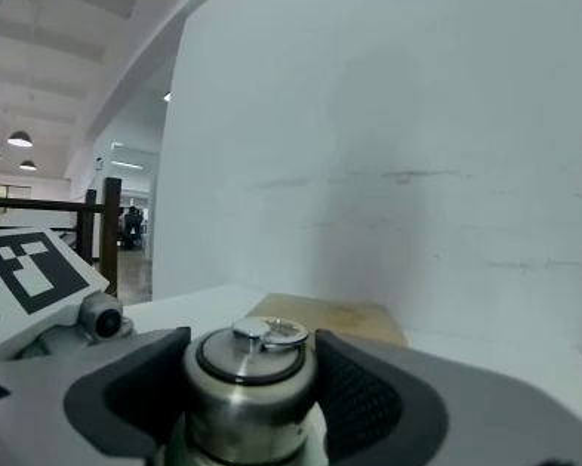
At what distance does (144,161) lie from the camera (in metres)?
3.649

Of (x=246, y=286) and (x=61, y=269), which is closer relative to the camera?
(x=61, y=269)

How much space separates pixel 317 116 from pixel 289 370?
1.764 ft

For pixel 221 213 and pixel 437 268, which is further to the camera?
pixel 221 213

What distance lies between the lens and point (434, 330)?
37.5 centimetres

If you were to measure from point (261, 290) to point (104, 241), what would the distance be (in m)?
1.863

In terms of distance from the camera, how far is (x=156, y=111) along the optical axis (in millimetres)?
3087

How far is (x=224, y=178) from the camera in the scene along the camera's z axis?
26.23 inches

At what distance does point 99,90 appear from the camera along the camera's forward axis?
178.6 centimetres

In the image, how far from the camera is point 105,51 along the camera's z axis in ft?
5.574

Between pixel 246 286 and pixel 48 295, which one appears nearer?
pixel 48 295

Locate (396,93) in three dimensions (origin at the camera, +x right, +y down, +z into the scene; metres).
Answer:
(0.227, -0.281, 0.408)

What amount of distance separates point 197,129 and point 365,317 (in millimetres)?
822

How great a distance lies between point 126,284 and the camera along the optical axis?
2429 mm

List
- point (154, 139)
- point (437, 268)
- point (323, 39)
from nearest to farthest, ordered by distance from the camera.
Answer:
1. point (437, 268)
2. point (323, 39)
3. point (154, 139)

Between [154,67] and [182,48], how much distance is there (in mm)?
787

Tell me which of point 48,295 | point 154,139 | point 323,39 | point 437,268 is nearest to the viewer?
point 48,295

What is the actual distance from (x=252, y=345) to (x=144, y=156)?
474.9 cm

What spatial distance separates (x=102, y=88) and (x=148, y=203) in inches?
101.37

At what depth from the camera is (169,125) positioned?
2.916 ft

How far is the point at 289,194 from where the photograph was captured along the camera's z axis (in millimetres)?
542

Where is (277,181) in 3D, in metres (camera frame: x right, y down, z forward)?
(-0.032, -0.132, 0.561)

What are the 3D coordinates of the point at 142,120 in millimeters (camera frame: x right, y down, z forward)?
(-2530, -1984, 3094)
